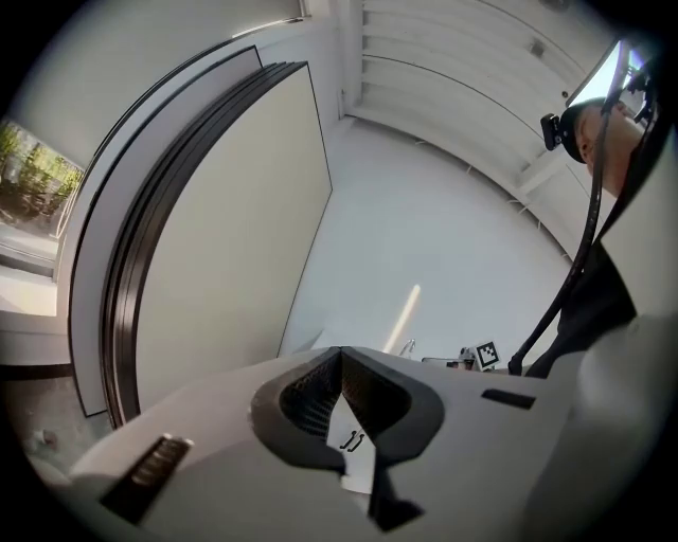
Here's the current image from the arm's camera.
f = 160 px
Estimate the distance from the camera to the spot at pixel (277, 354). Report lengths in centimeters. Answer in a sentence.
=> The estimated depth of the spot at pixel (277, 354) from the camera is 100.5 cm.
The spot at pixel (336, 241) and the spot at pixel (270, 214): distance (centimeters)? Answer in a sentence.
=> The vector from the spot at pixel (336, 241) to the spot at pixel (270, 214) has a length of 62.8 cm.
Check whether the distance from the camera to the spot at pixel (326, 260) exceeds 65 cm. (Y/N)
=> Y
What distance is the spot at pixel (336, 241) from the camera at (centimeters)? Answer in a sentence.
=> The distance between the lens and the spot at pixel (336, 241) is 116.4 cm.
Of the spot at pixel (206, 272) and the spot at pixel (293, 231), which is a longer way from the camera? Answer in a sentence.
=> For the spot at pixel (206, 272) versus the spot at pixel (293, 231), the deeper object is the spot at pixel (293, 231).
nearer the camera? the spot at pixel (318, 236) or the spot at pixel (270, 214)
Answer in a sentence.
=> Of the spot at pixel (270, 214) and the spot at pixel (318, 236), the one nearer the lens is the spot at pixel (270, 214).
